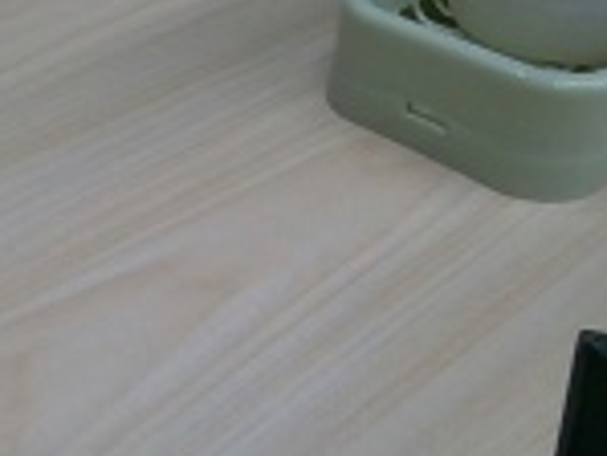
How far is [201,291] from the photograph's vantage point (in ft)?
0.72

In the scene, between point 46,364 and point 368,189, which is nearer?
point 46,364

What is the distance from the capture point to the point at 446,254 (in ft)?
0.78

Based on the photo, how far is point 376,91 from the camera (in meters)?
0.27

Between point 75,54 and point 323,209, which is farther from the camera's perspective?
point 75,54

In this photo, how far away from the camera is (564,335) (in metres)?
0.22

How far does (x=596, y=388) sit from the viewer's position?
0.10 metres

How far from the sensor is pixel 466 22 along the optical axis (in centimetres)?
27.7

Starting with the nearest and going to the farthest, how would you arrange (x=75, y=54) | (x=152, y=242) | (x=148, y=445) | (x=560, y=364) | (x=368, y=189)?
1. (x=148, y=445)
2. (x=560, y=364)
3. (x=152, y=242)
4. (x=368, y=189)
5. (x=75, y=54)

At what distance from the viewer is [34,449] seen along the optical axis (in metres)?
0.18

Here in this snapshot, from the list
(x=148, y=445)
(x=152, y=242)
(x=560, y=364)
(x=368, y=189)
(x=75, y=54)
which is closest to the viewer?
(x=148, y=445)

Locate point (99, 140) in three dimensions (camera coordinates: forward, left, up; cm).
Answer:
(26.7, 6.2, 2.7)

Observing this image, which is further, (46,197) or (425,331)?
(46,197)

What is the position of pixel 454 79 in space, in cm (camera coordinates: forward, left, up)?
(25.2, -3.8, 3.9)

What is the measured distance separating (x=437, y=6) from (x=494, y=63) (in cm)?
5.7

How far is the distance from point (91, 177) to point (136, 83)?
52mm

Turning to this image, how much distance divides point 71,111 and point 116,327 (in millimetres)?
96

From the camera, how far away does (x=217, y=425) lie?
18.9 centimetres

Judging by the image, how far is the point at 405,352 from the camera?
211mm

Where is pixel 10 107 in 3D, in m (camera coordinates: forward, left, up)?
(0.278, 0.094, 0.039)

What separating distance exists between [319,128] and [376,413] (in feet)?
0.35

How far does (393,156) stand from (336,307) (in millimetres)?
65

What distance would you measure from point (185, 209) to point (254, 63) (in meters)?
0.08
